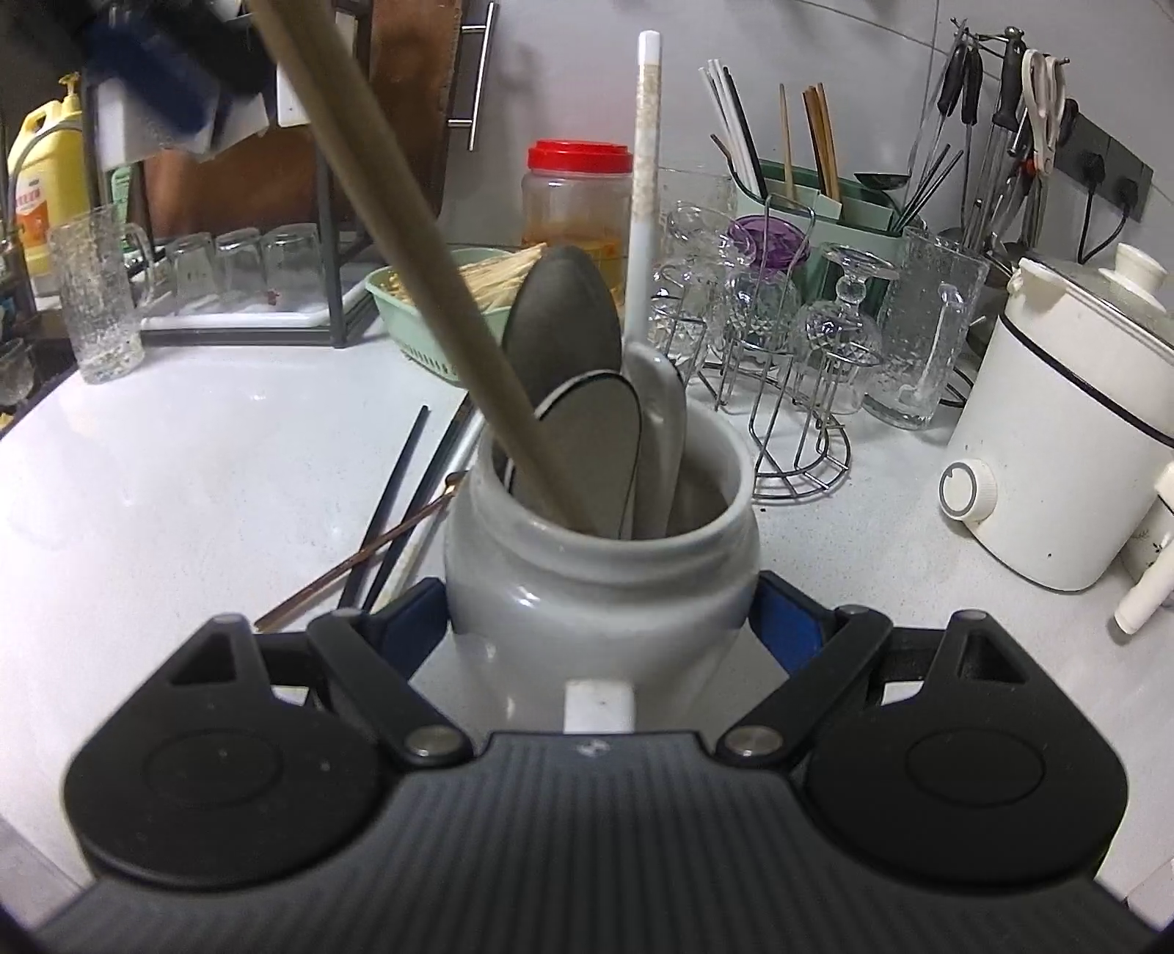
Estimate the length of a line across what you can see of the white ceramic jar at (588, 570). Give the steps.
True size ≈ 6.7 cm
Opposite edges: (446, 581), (759, 559)
Apparent size = √((759 − 446)² + (581 − 559)²) = 314 px
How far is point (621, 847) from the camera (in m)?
0.04
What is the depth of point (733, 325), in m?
0.36
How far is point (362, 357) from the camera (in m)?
0.41
